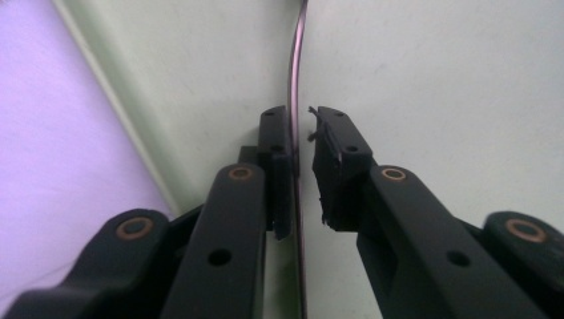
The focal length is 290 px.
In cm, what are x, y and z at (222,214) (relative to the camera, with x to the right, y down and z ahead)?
(-1.2, 1.1, 6.0)

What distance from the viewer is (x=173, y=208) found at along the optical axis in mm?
102

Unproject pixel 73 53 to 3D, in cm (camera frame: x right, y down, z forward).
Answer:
(-7.1, -3.6, 9.7)

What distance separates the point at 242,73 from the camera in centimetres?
10.6

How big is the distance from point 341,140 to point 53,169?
97mm

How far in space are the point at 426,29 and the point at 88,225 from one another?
0.153 metres

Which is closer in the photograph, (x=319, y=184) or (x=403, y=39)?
(x=319, y=184)

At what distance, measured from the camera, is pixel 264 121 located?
0.298 ft

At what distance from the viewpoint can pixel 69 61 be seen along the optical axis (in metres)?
0.097

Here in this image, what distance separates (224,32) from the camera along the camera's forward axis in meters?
0.104

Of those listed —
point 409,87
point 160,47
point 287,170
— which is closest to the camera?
point 287,170

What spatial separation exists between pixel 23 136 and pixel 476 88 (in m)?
0.179

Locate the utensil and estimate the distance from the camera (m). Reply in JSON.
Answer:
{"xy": [297, 60], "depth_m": 0.108}

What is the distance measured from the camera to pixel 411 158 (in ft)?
0.411

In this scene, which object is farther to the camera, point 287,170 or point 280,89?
point 280,89

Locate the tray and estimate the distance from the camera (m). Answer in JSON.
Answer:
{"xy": [431, 68], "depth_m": 0.123}

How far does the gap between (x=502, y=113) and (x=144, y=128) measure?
154 millimetres

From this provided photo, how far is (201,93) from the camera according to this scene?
4.10 inches

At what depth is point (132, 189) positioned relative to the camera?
10.5 centimetres
